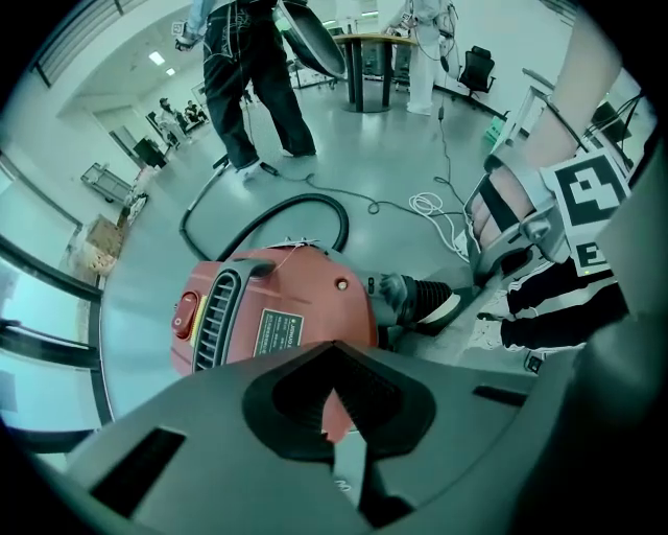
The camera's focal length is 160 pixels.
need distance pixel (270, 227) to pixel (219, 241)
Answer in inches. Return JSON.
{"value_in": 12.3}
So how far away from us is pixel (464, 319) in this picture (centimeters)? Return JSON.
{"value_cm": 41.5}
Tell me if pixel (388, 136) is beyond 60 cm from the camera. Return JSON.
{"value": true}
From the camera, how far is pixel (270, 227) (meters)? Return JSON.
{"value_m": 0.740}
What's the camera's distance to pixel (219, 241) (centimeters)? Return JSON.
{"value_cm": 74.5}
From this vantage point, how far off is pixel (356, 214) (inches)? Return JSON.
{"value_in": 27.5}
